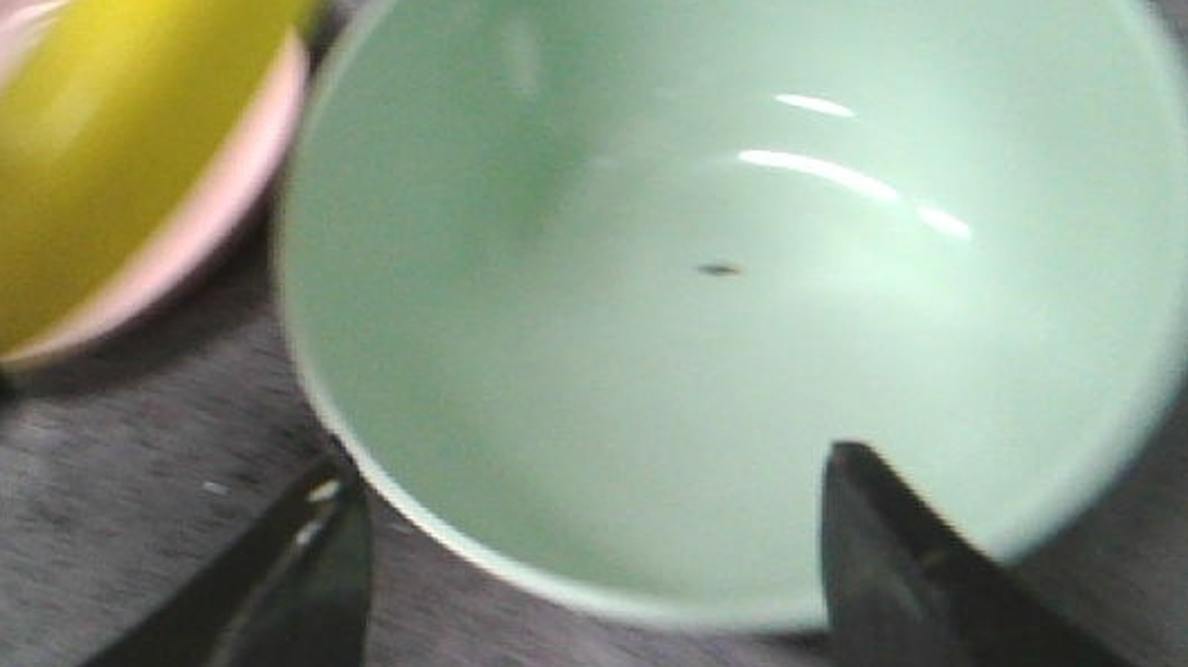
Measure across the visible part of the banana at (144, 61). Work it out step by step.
Real size: about 3.6 cm
Edges: (70, 3), (227, 126)
Apparent size = sqrt((227 - 70)^2 + (126 - 3)^2) = 199 px
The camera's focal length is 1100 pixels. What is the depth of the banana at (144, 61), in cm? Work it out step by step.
Depth = focal length * real size / apparent size = 1100 * 3.6 / 199 = 19.9 cm
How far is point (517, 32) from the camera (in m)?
0.310
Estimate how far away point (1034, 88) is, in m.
0.263
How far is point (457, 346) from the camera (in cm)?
29.1
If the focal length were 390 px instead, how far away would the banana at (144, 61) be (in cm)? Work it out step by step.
Depth = focal length * real size / apparent size = 390 * 3.6 / 199 = 7.1 cm
